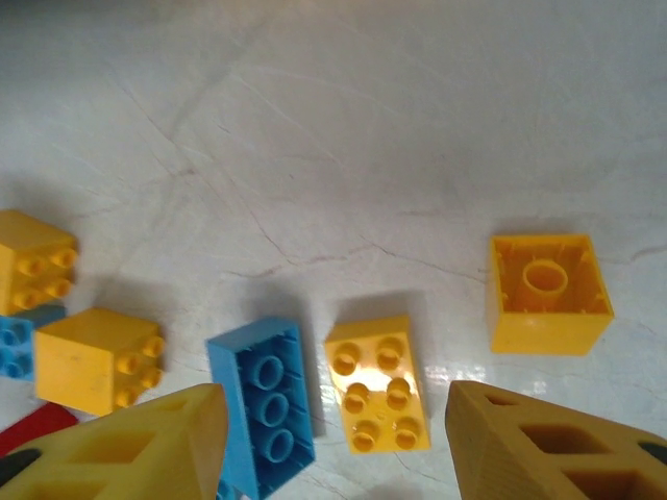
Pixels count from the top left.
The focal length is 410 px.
Q: in the photo, does the small yellow-orange studded plastic brick located at [373, 370] have to go down or up to get to the yellow brick located at [38, 252]?
a) up
b) down
A: a
Q: Is the small yellow-orange studded plastic brick located at [373, 370] on the right-hand or left-hand side of the yellow brick located at [38, 252] in this picture?
a) left
b) right
A: b
